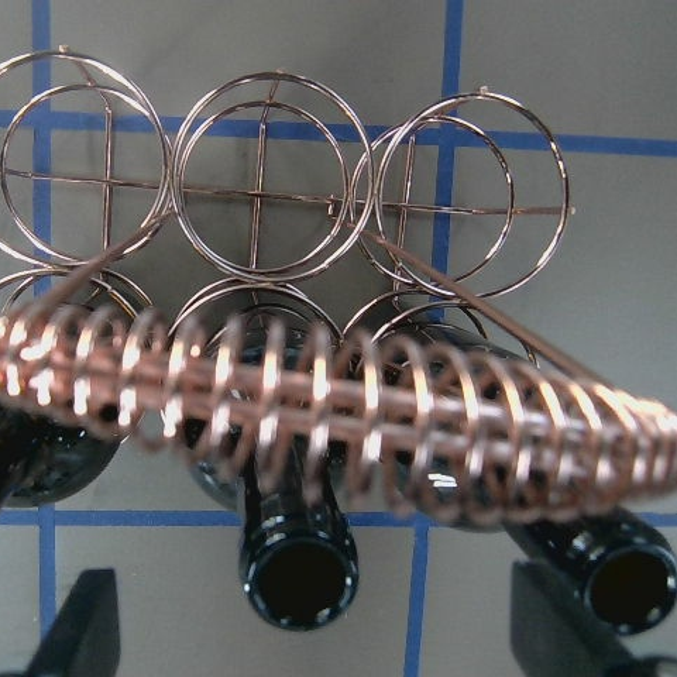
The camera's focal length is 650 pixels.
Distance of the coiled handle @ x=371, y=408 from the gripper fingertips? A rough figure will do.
about 2 inches
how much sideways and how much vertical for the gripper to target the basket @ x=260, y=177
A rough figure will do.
left 1 inch / up 5 inches
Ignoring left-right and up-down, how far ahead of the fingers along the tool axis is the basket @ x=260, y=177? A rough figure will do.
about 9 inches
